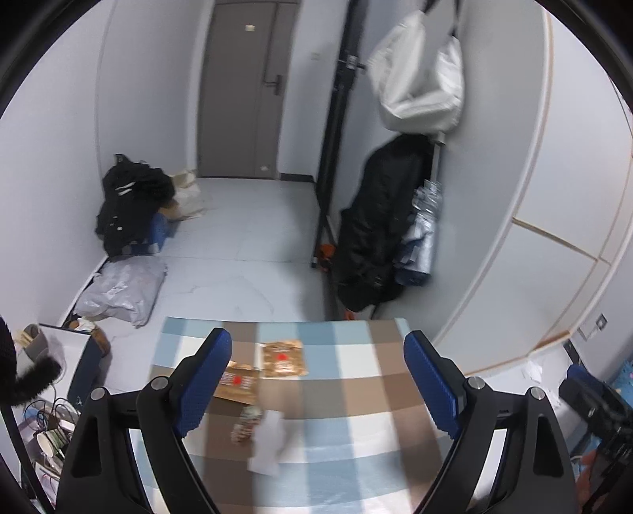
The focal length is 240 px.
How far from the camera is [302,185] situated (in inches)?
88.05

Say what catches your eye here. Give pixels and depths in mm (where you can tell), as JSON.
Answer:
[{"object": "white wardrobe", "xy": [534, 198]}, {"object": "white paper slip", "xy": [268, 447], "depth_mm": 222}, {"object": "checked tablecloth", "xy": [356, 395], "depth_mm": 311}, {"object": "small crumpled packet", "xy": [247, 425], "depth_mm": 249}]

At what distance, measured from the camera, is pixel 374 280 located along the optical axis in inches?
20.76

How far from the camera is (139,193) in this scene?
0.86 meters

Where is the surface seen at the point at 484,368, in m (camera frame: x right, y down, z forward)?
(0.621, 0.365, 0.687)

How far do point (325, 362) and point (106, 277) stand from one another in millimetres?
1007

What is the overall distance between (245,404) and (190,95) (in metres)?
2.46

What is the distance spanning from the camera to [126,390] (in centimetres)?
54.8

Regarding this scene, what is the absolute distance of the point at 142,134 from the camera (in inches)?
42.15

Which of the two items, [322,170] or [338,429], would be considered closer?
[338,429]

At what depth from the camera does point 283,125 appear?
1990 millimetres

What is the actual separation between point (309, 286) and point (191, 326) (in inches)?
30.80

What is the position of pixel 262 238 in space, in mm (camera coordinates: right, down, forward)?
(-306, -180, 1385)

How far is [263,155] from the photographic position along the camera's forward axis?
2.16 m

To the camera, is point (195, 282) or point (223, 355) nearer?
point (223, 355)

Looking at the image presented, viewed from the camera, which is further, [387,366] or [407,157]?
[407,157]

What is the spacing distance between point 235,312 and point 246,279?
204 millimetres

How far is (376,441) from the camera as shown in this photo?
25.7cm
